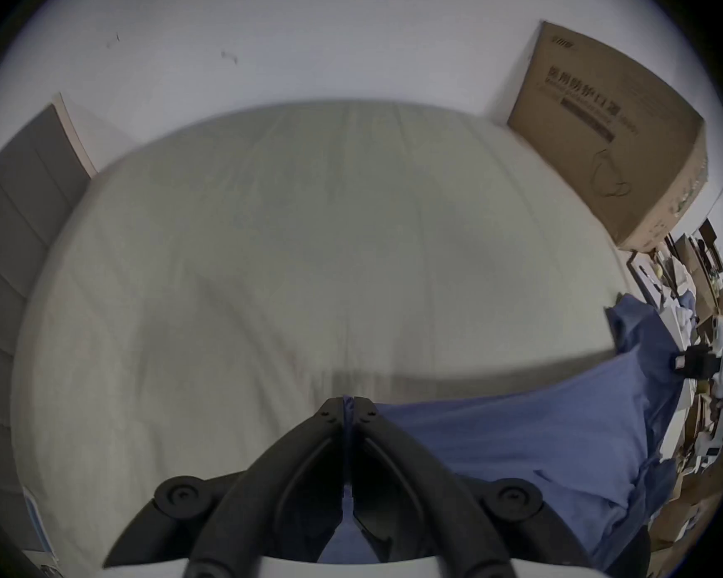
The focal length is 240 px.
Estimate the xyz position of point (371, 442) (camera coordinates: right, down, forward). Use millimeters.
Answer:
(4, 56, 74)

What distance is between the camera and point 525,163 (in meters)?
0.446

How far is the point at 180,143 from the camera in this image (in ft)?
1.191

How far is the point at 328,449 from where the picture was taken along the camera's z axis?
0.247ft

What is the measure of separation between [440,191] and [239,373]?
0.328 m

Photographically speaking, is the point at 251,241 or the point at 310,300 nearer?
the point at 310,300

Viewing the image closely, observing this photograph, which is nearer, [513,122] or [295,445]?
[295,445]

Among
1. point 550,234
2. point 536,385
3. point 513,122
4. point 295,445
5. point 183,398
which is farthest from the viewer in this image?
point 513,122

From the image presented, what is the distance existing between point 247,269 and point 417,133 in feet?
1.388

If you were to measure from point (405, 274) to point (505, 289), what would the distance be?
0.120m

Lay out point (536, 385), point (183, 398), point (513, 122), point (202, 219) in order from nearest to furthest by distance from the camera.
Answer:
point (183, 398) < point (536, 385) < point (202, 219) < point (513, 122)

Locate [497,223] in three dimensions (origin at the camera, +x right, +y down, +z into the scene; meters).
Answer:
(0.191, -0.094, 0.292)

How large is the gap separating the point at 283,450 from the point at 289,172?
12.88 inches

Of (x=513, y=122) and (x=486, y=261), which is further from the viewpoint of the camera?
(x=513, y=122)

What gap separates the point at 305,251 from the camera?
231 millimetres

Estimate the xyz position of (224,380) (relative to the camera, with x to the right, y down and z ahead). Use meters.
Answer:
(-0.112, 0.074, 0.162)

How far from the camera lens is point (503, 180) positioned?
1.191 feet

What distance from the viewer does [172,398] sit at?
0.477ft

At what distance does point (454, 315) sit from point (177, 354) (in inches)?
10.27

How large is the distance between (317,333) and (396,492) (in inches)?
5.69

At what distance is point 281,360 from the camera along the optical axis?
0.581ft

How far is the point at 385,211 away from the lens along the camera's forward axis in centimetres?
27.1

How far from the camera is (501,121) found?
2.108 feet
